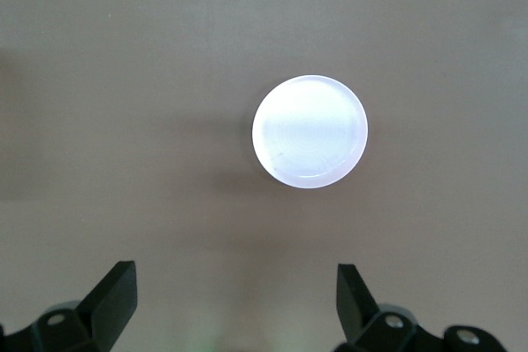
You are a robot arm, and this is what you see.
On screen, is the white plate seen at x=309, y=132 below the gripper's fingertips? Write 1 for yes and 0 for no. 0
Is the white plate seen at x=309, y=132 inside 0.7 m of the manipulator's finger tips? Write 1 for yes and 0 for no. 1
